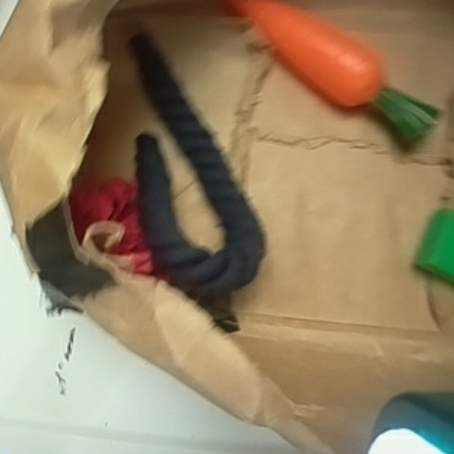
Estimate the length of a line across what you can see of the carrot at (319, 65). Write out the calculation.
True span ≈ 2.8 cm
Edges: (308, 85), (339, 32)
Span in pixels = √((339 − 308)² + (85 − 32)²) = 61 px
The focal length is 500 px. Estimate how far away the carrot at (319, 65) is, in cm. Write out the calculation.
Distance = focal length × true span ÷ span in pixels = 500 × 2.8 ÷ 61 = 23.0 cm
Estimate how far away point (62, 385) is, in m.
0.265
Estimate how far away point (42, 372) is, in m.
0.266
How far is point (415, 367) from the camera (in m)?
0.239
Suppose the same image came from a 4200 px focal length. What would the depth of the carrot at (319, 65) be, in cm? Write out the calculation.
Distance = focal length × true span ÷ span in pixels = 4200 × 2.8 ÷ 61 = 192.8 cm
